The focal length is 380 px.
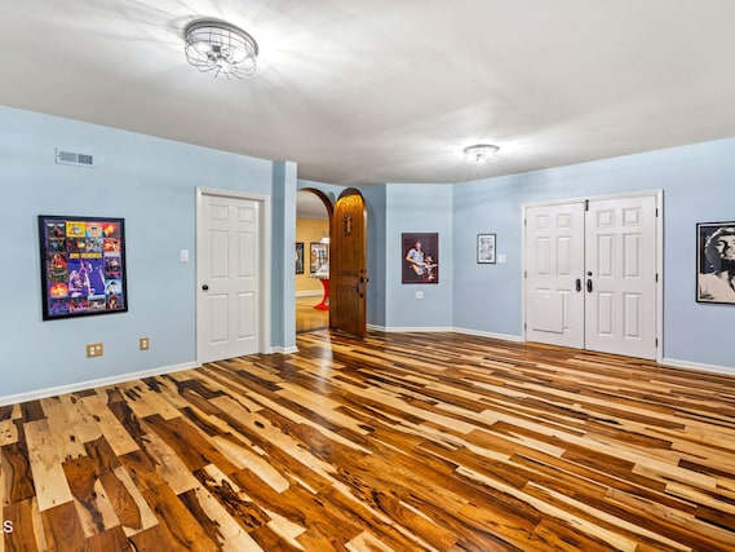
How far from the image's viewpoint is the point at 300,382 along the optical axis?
13.5 feet

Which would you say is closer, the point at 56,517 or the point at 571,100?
the point at 56,517

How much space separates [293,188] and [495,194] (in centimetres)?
321

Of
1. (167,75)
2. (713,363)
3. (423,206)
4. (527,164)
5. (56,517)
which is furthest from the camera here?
(423,206)

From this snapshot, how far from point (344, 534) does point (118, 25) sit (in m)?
2.97

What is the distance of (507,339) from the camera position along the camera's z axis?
604 cm

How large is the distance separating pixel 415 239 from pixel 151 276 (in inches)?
161

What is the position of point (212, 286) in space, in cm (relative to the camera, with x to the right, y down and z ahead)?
(-193, 13, 489)

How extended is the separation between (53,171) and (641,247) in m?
6.56

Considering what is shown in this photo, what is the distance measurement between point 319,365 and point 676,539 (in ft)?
11.9

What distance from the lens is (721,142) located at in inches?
161

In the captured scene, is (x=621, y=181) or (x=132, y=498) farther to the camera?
(x=621, y=181)

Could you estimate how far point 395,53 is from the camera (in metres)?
2.47

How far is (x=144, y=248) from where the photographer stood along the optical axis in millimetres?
4281

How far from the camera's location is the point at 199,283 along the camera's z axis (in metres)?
4.72

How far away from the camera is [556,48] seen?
238 centimetres

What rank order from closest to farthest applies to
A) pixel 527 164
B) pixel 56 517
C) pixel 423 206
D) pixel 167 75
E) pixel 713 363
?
pixel 56 517 < pixel 167 75 < pixel 713 363 < pixel 527 164 < pixel 423 206

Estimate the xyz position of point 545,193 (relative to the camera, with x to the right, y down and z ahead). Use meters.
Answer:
(2.66, -1.23, 5.59)

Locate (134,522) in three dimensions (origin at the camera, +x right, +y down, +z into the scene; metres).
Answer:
(-1.15, 1.22, 1.95)

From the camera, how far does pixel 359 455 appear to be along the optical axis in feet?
8.40

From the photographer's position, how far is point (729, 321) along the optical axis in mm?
4117

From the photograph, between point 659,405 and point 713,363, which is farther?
point 713,363

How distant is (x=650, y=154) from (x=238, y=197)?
5.22 metres
